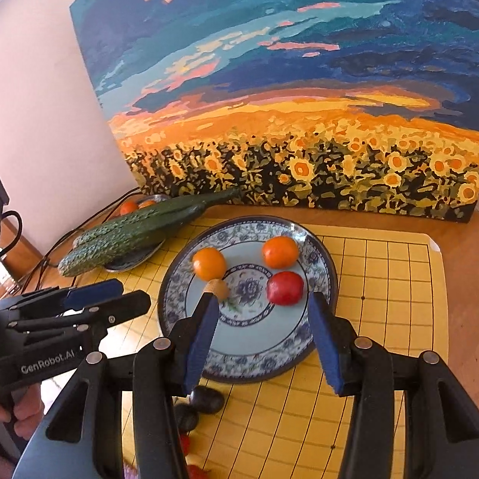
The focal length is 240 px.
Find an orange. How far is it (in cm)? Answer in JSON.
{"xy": [279, 252], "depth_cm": 21.3}
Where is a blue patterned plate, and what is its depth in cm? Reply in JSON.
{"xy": [260, 339], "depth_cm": 19.0}
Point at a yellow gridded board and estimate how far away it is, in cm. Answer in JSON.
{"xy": [282, 427], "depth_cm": 14.1}
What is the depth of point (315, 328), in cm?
9.8
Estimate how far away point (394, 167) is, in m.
0.21
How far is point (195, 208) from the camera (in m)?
0.26
